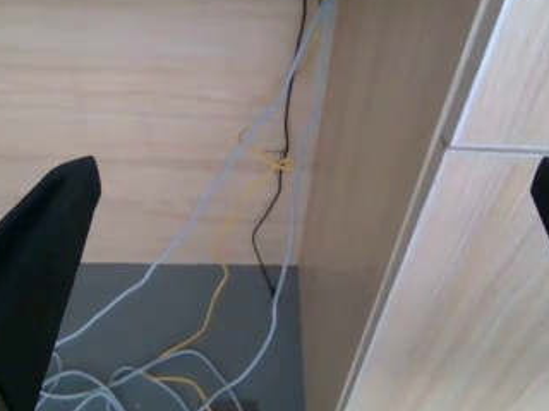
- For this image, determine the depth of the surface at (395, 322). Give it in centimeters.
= 50.5
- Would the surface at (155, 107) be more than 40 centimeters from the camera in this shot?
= yes
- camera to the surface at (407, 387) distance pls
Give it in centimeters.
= 59.7
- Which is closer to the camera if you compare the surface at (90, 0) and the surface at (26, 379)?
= surface at (26, 379)
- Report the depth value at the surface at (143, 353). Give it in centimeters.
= 101.1
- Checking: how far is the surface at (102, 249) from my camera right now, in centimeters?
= 110.5
